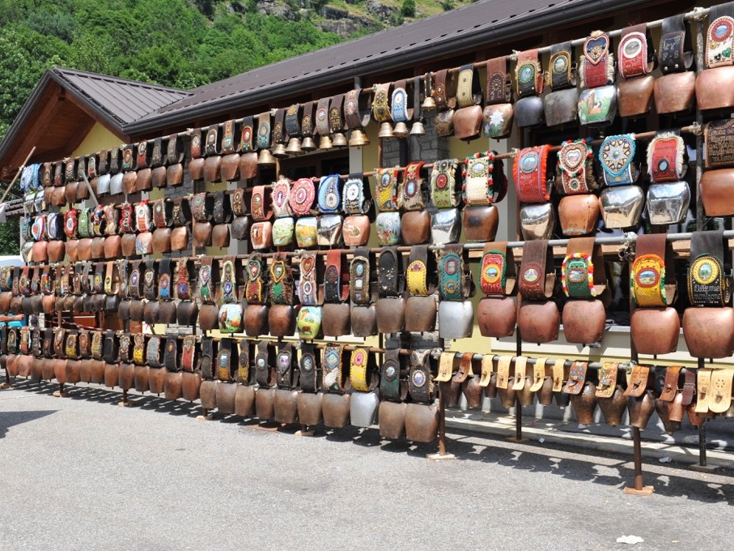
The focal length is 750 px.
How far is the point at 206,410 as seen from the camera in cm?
830

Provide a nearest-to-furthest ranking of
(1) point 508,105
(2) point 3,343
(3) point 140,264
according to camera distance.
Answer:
(1) point 508,105 < (3) point 140,264 < (2) point 3,343

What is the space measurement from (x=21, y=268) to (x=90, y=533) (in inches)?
295

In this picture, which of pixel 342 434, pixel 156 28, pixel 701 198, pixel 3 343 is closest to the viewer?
pixel 701 198

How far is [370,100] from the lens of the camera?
23.5 ft

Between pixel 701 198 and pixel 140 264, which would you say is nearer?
pixel 701 198

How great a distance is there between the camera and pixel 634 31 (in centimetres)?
531

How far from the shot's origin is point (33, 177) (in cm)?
1110

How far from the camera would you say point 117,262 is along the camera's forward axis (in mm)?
9489

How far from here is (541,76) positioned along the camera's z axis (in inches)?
231

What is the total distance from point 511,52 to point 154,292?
489 cm

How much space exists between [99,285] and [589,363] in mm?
6602

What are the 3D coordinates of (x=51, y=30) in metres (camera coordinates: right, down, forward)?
(-24.31, -18.86, 57.78)

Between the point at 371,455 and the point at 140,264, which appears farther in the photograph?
the point at 140,264

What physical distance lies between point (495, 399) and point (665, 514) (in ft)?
11.6

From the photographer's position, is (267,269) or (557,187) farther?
(267,269)

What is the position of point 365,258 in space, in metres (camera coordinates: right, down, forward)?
(-0.01, -0.16, 6.79)

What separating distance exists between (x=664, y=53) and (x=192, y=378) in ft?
19.4

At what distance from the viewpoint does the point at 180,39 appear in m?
55.6

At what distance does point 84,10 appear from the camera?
61808 millimetres

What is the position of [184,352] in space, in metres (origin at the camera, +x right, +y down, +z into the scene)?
(-2.09, 0.89, 8.62)

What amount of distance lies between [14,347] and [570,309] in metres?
8.74

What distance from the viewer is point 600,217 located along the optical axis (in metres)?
6.02
